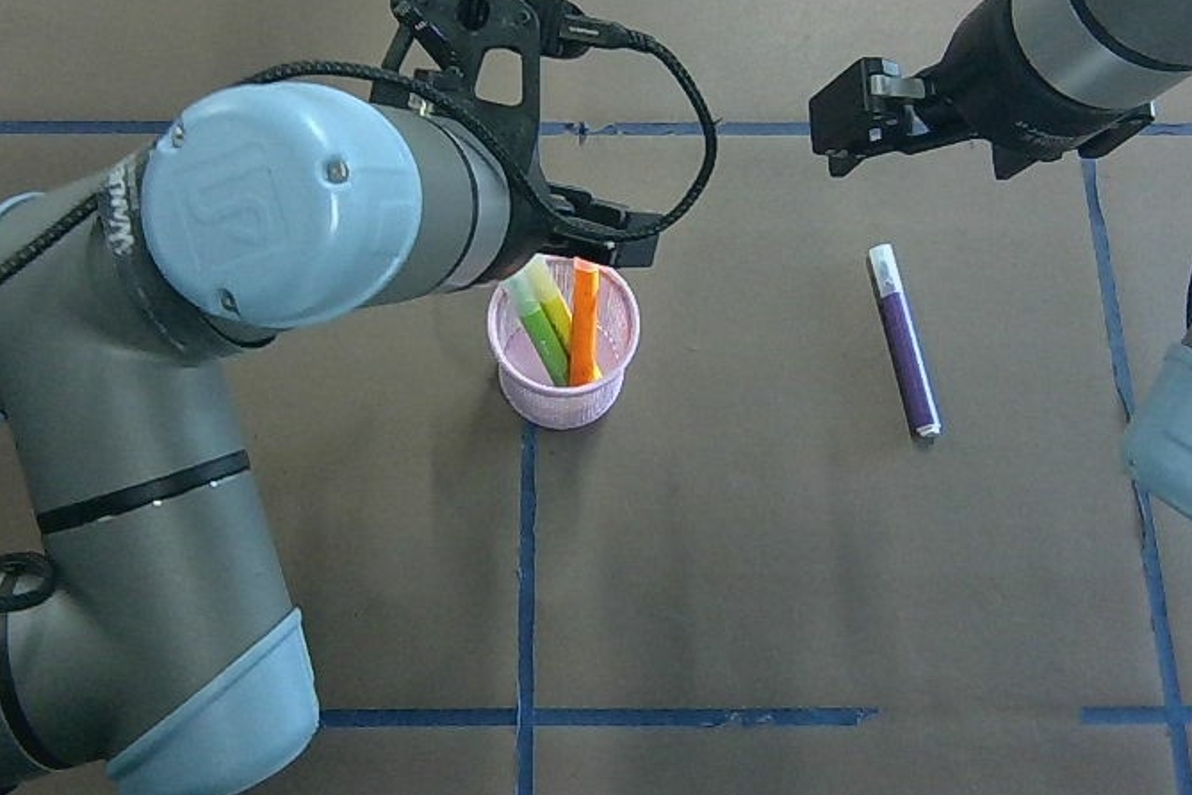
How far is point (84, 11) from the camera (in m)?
0.930
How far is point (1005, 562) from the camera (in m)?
0.791
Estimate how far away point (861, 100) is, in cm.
55.8
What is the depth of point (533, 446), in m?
0.817
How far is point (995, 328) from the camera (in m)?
0.850
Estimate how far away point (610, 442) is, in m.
0.819
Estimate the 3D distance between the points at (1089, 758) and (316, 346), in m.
0.549
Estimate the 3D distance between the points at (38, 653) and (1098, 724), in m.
0.627
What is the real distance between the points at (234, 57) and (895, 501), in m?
0.561
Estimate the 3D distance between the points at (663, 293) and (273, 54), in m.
0.339
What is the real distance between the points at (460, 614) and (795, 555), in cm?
21.5
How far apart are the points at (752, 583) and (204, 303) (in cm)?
50.0
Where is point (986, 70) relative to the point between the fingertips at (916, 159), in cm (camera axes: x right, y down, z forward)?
-1.6, -2.2, -15.3
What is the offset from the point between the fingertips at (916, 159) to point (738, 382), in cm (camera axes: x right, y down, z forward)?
-7.1, 13.2, 16.8
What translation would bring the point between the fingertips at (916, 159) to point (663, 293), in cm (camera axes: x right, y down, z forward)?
-11.8, 7.3, 19.3
